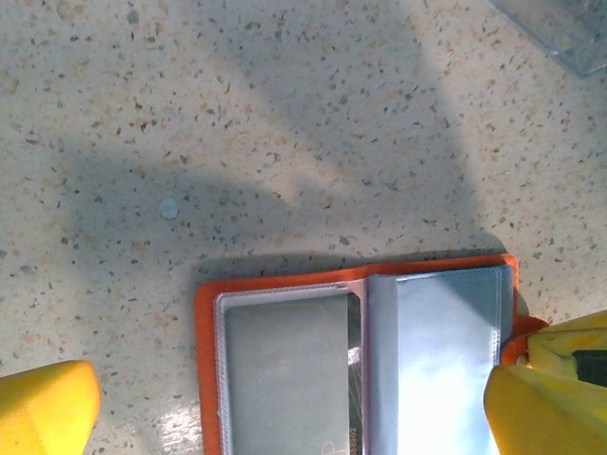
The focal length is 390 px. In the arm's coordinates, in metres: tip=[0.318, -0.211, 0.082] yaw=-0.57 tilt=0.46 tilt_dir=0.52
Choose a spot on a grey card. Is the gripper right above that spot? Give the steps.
Grey card: at (288, 422)
Where the gripper would land: (256, 318)
Gap right in the image ≈ 0.013 m
Gap up in the image ≈ -0.042 m
Image right, in the arm's axes = (cos(yaw), sin(yaw)) = (cos(-0.57), sin(-0.57)) = (0.842, -0.540)
Image up, in the arm's axes = (-sin(yaw), cos(yaw)) = (0.540, 0.842)
Move = gap right × image right + gap up × image up = 0.013 × (0.842, -0.540) + (-0.042) × (0.540, 0.842) = (-0.012, -0.042) m
New position = tip + move = (0.318, -0.211) + (-0.012, -0.042) = (0.306, -0.253) m
Length of the move = √((-0.012)² + (-0.042)²) = 0.044 m
Lined up (within 0.02 m)? 0.044 ≥ 0.02, so no
